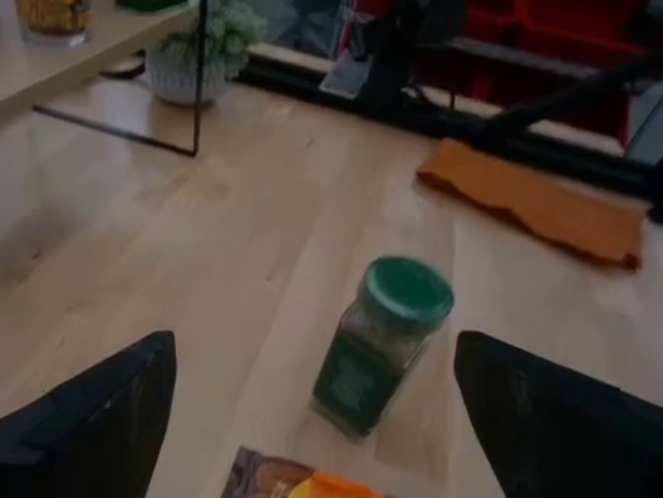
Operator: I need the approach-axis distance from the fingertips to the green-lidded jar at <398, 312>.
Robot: approximately 4.1 in
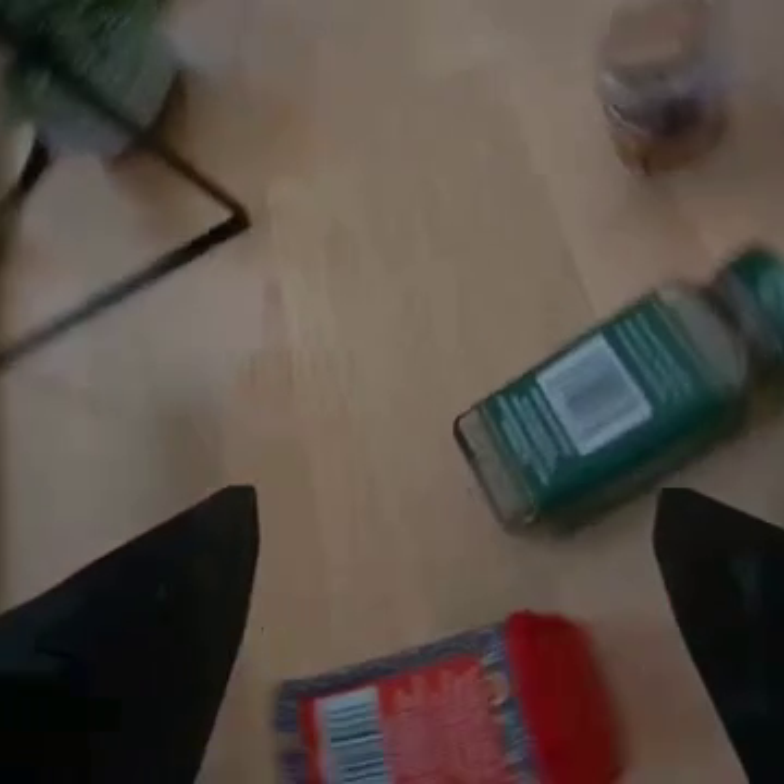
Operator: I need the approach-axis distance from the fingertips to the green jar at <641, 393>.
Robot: approximately 3.5 in
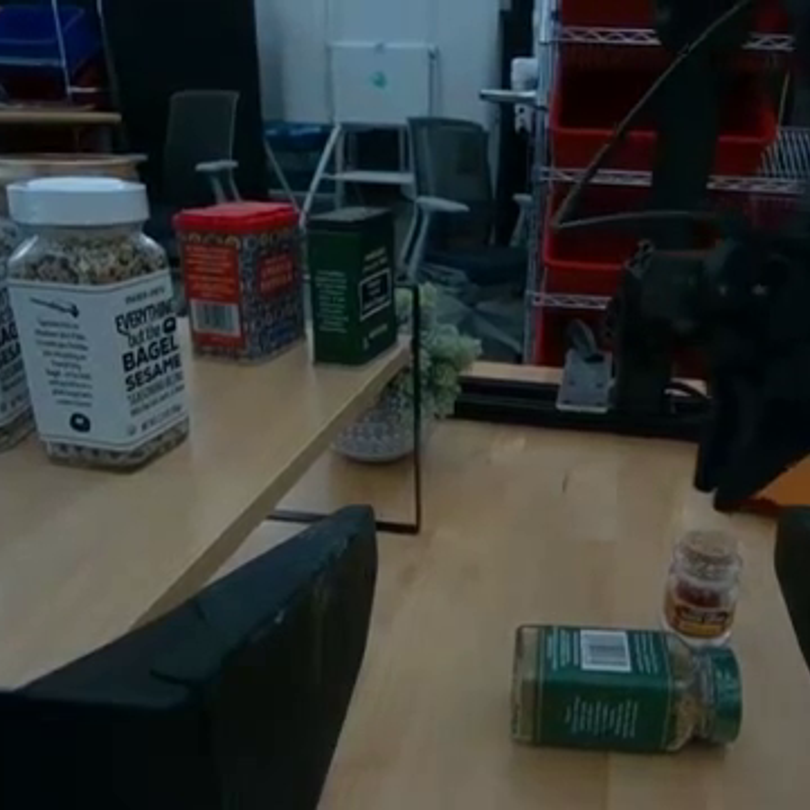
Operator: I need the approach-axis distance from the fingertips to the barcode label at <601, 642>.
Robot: approximately 7.9 in
